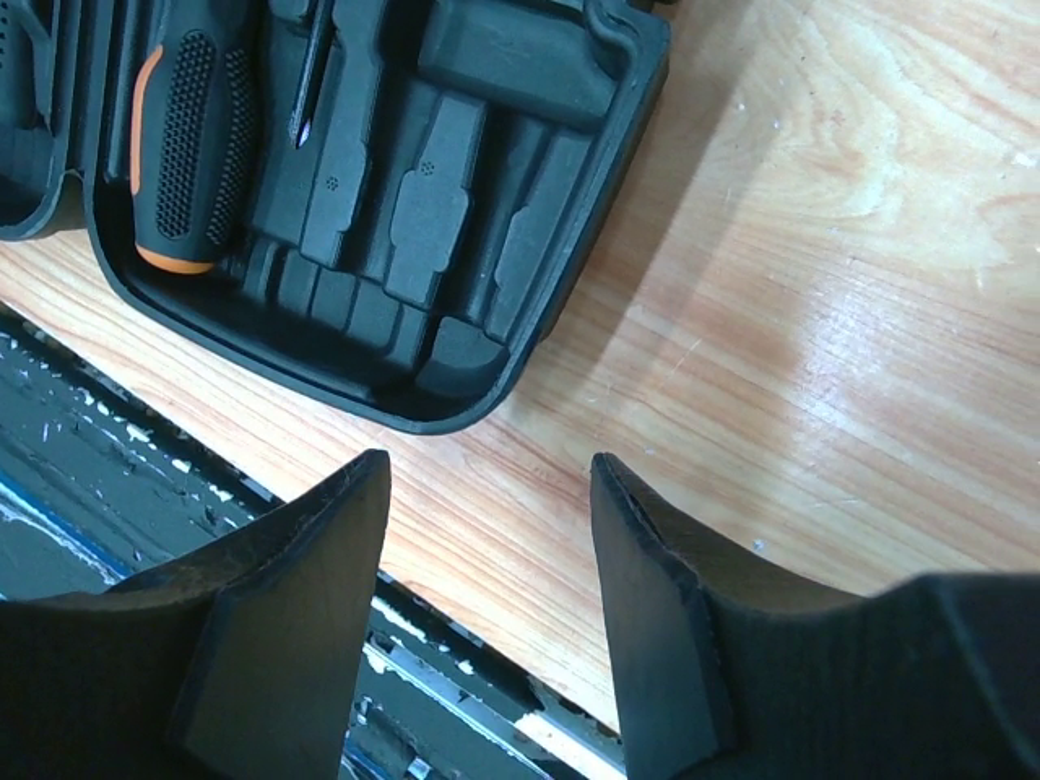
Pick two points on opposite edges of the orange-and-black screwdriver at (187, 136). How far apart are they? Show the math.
Actual size: about 3.2 cm
Opposite edges: (132, 136), (257, 137)
Size in pixels = sqrt((257 - 132)^2 + (137 - 136)^2) = 125 px
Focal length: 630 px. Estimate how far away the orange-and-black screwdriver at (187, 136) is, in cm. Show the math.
Distance = focal length * actual size / size in pixels = 630 * 3.2 / 125 = 16.1 cm
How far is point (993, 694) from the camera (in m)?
0.031
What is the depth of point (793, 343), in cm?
15.8
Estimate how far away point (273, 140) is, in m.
0.176
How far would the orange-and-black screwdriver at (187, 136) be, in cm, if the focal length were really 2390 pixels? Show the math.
Distance = focal length * actual size / size in pixels = 2390 * 3.2 / 125 = 61.2 cm
